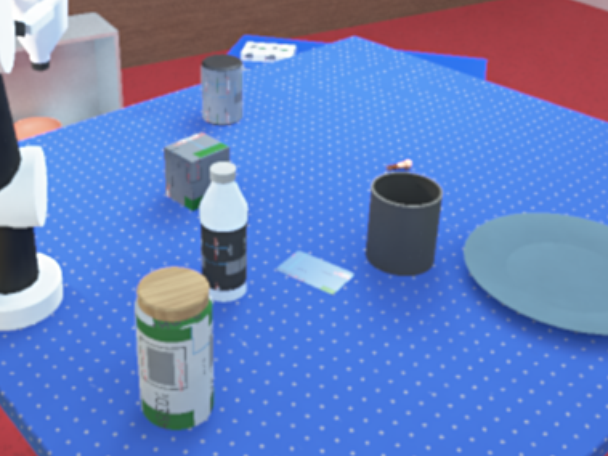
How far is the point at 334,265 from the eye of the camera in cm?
107.4

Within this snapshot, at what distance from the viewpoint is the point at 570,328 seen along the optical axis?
96.7 cm

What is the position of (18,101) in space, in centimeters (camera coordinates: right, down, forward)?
(-79.4, -34.6, 216.9)

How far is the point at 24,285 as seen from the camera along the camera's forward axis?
937mm

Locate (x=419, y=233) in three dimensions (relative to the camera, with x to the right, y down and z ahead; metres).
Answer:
(0.141, 0.005, 1.032)

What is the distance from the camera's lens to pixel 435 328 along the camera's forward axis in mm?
981

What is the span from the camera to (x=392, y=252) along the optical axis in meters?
1.048

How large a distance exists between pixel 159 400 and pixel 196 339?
0.080 metres

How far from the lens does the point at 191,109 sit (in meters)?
1.468

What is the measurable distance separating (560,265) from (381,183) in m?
0.250

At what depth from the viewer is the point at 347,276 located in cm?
105.5

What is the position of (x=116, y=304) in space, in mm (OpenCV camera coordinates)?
(-229, 93, 984)

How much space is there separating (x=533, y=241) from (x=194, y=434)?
55.3cm

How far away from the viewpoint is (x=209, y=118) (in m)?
1.410

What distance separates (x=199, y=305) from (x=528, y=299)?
0.452 m

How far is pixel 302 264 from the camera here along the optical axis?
3.521ft
